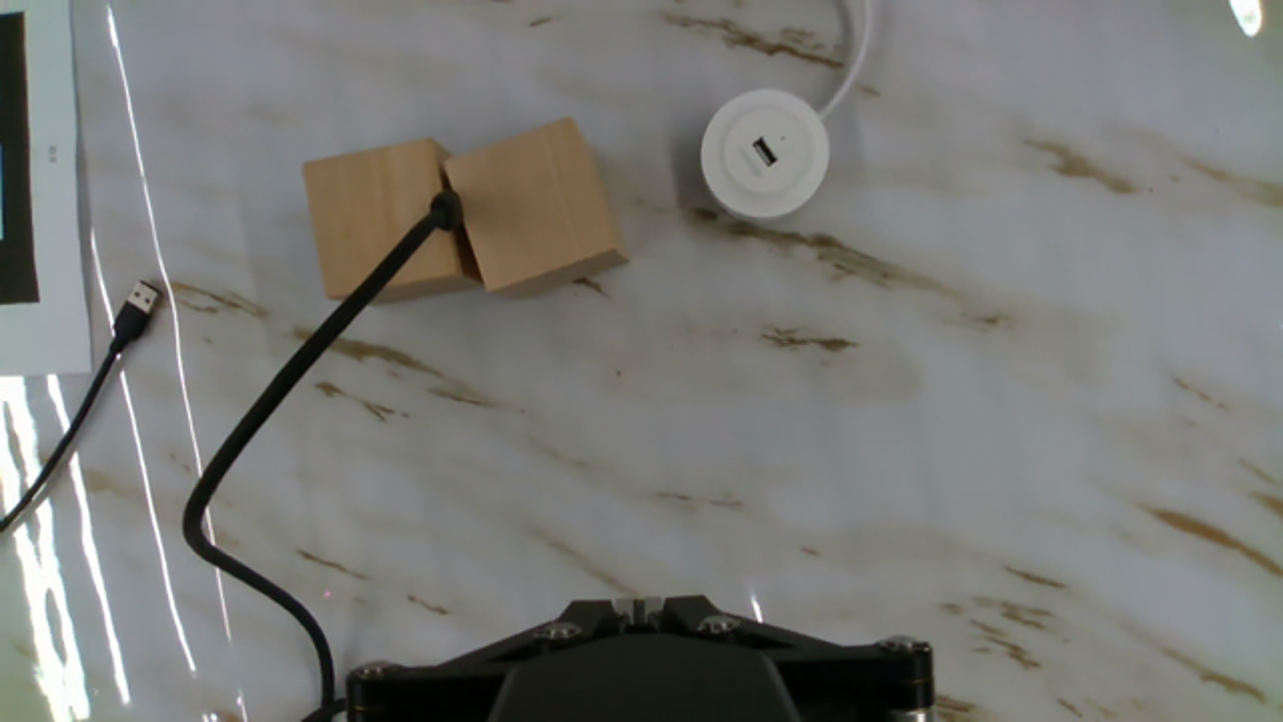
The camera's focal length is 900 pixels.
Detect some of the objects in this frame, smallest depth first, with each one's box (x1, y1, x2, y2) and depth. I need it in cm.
1. wooden block: [445, 118, 627, 297]; 39.3 cm
2. wooden block: [303, 138, 479, 301]; 39.7 cm
3. white round USB charger: [702, 0, 874, 221]; 42.1 cm
4. black cable: [0, 283, 160, 535]; 45.6 cm

